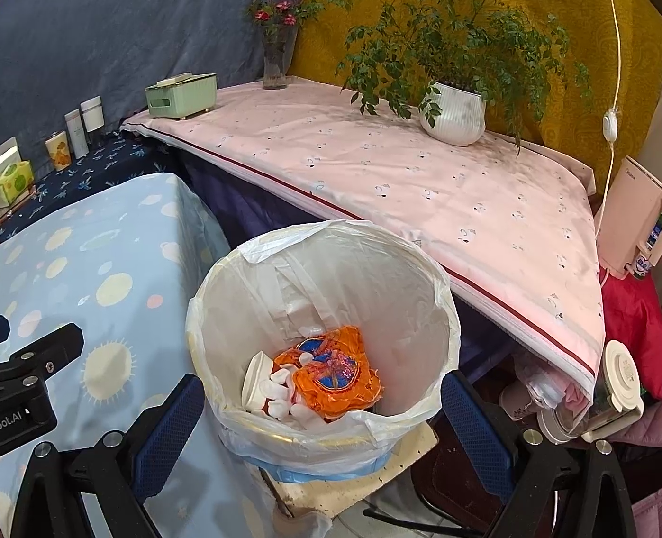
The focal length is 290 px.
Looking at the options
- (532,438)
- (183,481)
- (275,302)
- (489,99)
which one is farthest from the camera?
(489,99)

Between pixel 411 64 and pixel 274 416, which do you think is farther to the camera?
pixel 411 64

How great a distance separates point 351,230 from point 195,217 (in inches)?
15.46

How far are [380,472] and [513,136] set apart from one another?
0.901 meters

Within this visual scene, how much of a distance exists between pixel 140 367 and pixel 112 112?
1.099 meters

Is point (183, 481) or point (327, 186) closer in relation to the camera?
point (183, 481)

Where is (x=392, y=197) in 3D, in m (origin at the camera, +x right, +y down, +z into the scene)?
(0.079, -0.094, 0.369)

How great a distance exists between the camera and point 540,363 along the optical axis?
27.6 cm

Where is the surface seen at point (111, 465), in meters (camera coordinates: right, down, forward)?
(-0.056, 0.048, 0.046)

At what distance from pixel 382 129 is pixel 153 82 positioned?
91.3cm

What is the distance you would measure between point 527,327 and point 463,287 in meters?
0.082

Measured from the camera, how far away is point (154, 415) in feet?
0.233

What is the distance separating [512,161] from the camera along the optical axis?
1.909 ft

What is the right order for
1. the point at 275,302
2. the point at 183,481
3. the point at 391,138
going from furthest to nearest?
the point at 391,138, the point at 275,302, the point at 183,481

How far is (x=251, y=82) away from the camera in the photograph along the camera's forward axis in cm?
110.2

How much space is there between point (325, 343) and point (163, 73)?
1148 mm

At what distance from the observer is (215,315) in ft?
0.895

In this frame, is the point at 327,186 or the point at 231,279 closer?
the point at 231,279

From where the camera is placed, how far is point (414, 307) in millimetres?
324

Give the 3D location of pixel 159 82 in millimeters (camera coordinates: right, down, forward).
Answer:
(-430, -493, 548)

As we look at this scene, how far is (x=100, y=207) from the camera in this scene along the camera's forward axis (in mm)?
404

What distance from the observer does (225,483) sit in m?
0.163

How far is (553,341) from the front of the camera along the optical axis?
22.8cm
